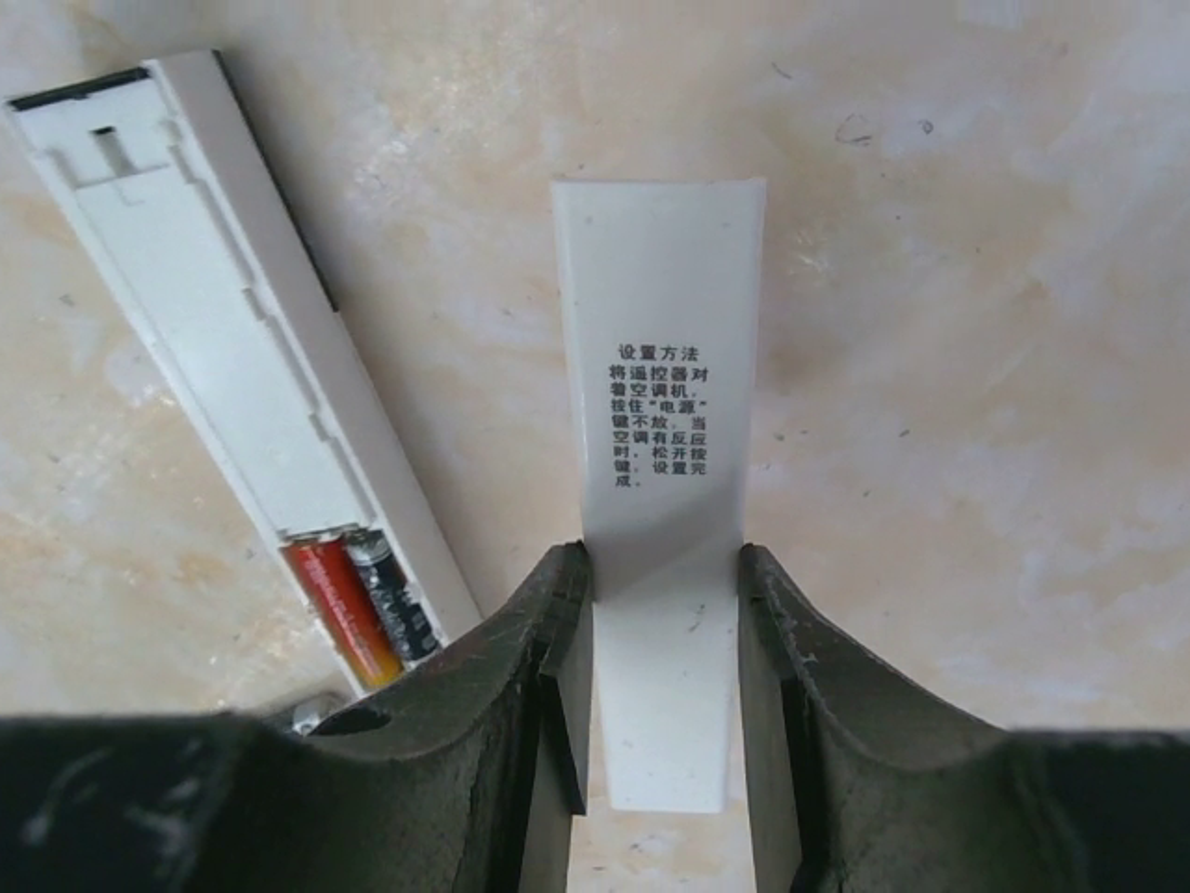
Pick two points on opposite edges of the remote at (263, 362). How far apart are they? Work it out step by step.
Real size ≈ 3.4 cm
Opposite edges: (182, 407), (340, 321)
Size in the image = sqrt((340 - 182)^2 + (407 - 321)^2) = 180 px
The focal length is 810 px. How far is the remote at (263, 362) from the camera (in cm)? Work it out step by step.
Distance = focal length * real size / size in the image = 810 * 3.4 / 180 = 15.3 cm
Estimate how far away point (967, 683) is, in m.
0.226
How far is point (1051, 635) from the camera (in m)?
0.217
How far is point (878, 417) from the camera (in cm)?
18.3
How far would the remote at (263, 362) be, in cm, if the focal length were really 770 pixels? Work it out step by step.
Distance = focal length * real size / size in the image = 770 * 3.4 / 180 = 14.5 cm
